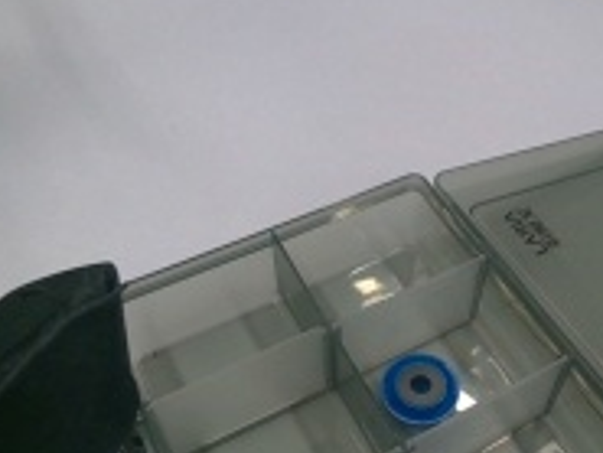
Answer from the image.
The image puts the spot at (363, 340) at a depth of 25.3 cm.
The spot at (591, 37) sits 41.1 cm from the camera.
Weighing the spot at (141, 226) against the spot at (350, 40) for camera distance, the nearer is the spot at (141, 226).
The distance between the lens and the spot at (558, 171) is 31.3 cm.
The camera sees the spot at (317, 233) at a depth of 27.8 cm.
